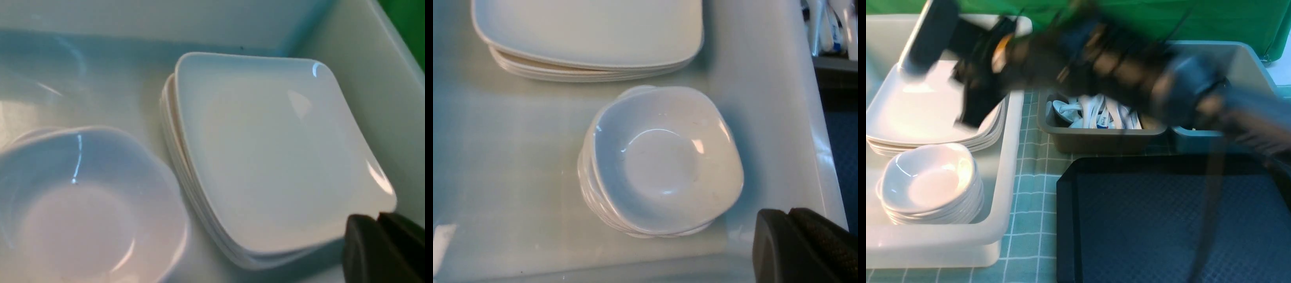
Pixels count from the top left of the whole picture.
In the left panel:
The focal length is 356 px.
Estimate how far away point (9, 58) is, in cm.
33.8
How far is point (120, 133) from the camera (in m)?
0.246
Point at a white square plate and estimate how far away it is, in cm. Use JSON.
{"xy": [273, 157], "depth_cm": 37.8}
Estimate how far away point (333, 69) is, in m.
0.490
